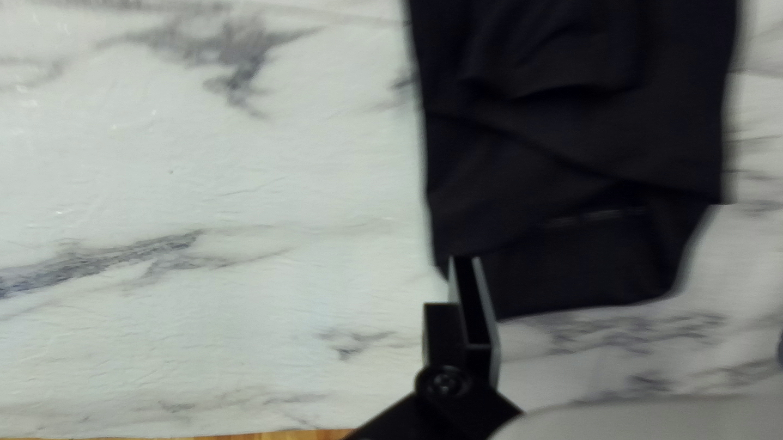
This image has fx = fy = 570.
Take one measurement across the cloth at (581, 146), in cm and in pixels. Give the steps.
True size ≈ 17.3 cm
Edges: (426, 146), (722, 146)
Size in the image = 722 − 426 = 296 px
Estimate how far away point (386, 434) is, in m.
0.102
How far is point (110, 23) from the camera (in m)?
0.270
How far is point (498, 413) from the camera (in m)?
0.098
